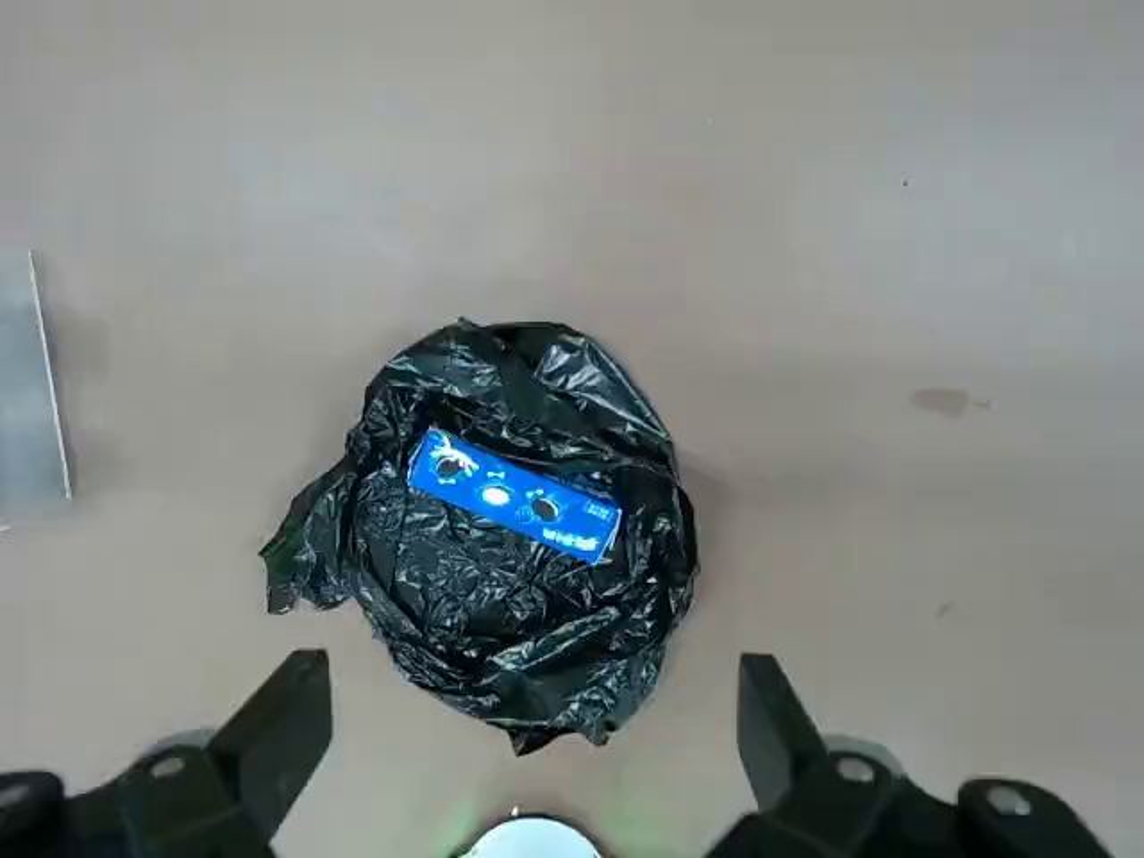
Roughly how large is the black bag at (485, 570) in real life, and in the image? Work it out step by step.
Real size ≈ 35.5 cm
Endpoints: (419, 686), (607, 357)
Size in the image = sqrt((607 - 419)^2 + (686 - 357)^2) = 379 px
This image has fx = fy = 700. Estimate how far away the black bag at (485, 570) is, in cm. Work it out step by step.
Distance from the camera = focal length * real size / size in the image = 700 * 35.5 / 379 = 65.6 cm
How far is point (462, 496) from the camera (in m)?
0.579
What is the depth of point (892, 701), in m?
0.689
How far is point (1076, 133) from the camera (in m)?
0.566
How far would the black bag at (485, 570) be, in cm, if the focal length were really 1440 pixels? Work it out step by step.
Distance from the camera = focal length * real size / size in the image = 1440 * 35.5 / 379 = 134.9 cm
